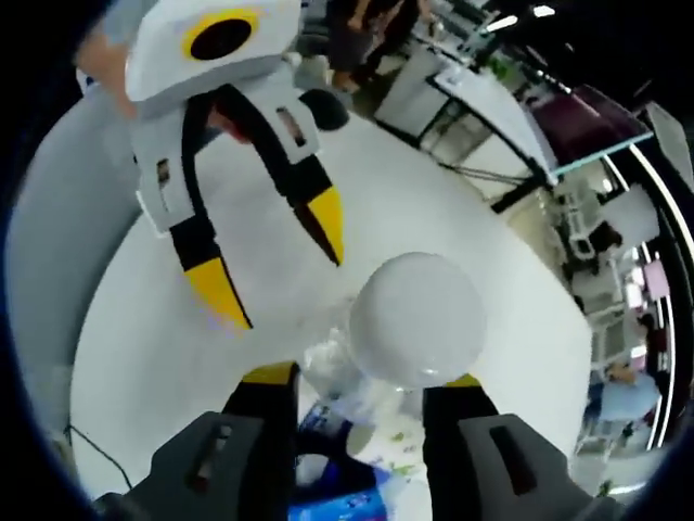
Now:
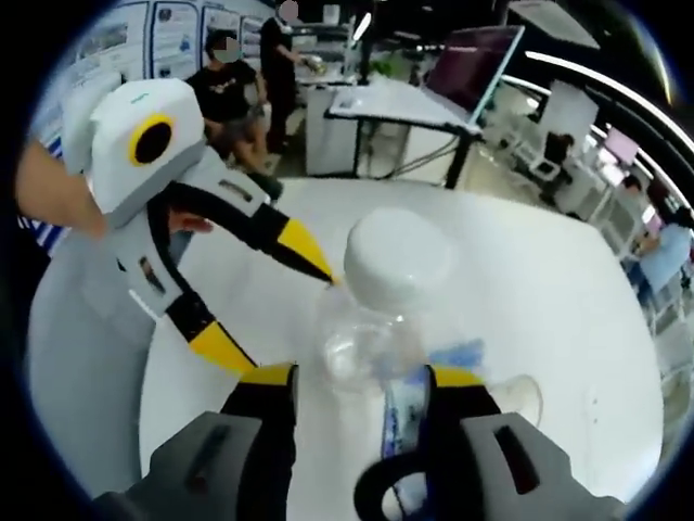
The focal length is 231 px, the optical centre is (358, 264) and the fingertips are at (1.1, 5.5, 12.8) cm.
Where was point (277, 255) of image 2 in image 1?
[299, 213]
